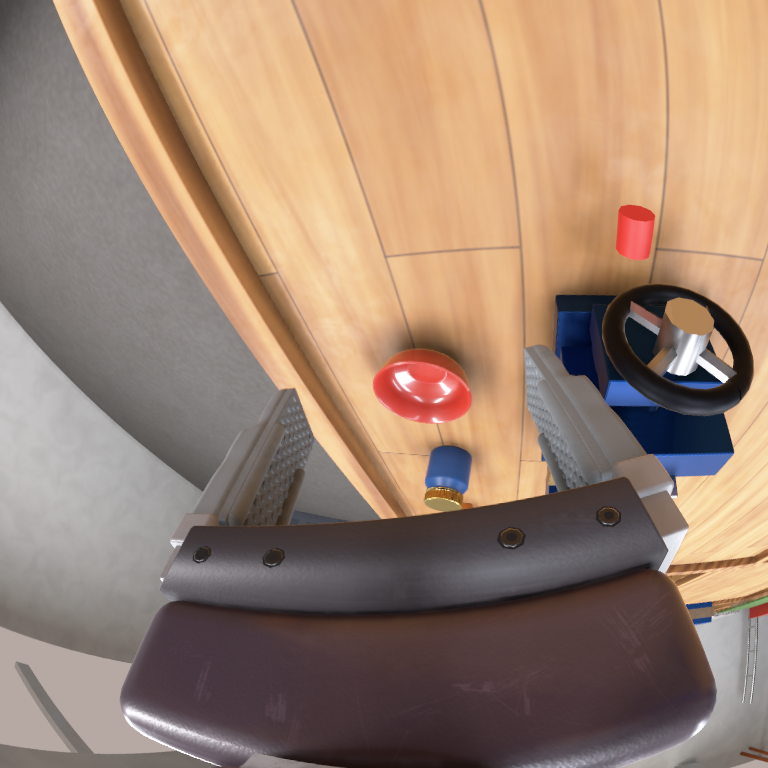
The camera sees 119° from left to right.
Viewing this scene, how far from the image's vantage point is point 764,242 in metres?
0.180

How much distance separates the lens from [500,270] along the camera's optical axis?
0.302 metres

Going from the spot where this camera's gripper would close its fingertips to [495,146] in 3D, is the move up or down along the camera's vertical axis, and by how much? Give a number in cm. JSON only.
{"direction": "up", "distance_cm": 17.4}

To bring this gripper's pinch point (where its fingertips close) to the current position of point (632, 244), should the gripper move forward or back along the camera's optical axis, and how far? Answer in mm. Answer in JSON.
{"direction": "forward", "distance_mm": 23}

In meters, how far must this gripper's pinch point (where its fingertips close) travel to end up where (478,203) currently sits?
0.190

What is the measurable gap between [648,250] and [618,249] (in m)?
0.020

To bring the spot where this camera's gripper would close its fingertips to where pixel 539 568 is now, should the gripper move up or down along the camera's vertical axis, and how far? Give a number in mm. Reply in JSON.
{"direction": "down", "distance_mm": 23}

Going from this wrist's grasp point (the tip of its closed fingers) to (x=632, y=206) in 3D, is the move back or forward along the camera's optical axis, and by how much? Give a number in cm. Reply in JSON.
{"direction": "forward", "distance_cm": 2.1}

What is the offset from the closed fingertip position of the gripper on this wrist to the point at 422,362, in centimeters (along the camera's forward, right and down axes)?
(20.6, 2.6, -2.6)

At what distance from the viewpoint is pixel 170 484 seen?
498.5 cm

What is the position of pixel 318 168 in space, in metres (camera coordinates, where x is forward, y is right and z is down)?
(0.263, -0.053, -0.175)

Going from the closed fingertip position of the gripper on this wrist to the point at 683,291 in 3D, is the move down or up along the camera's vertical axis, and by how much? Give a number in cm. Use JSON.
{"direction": "up", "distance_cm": 7.2}

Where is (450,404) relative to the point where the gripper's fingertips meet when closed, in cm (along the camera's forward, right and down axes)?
(27.8, 6.6, 1.9)

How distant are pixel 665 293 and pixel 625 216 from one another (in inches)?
3.22

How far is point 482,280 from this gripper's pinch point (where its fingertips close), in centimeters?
20.4

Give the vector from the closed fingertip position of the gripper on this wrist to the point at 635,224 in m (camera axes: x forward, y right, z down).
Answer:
(0.012, 0.133, -0.097)

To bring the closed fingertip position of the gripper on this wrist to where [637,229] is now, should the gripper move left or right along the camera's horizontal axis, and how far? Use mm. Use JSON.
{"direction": "right", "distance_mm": 135}

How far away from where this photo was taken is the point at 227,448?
342.1 centimetres

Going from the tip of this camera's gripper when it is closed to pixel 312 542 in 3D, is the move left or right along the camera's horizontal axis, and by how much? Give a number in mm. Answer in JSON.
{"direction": "left", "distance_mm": 25}
